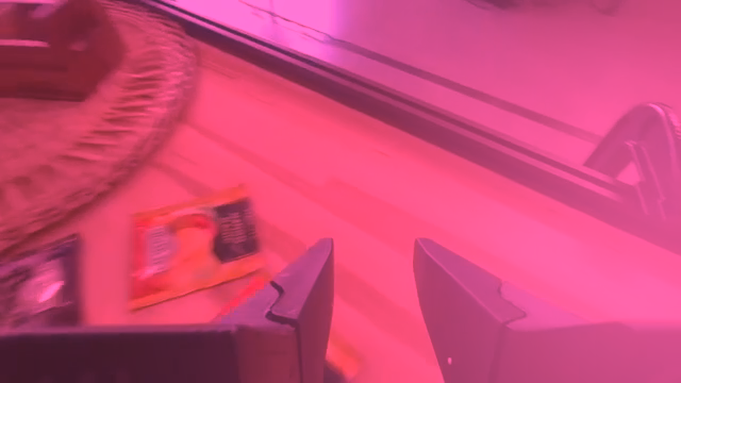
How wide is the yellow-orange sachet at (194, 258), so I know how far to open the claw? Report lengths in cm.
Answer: 7.6 cm
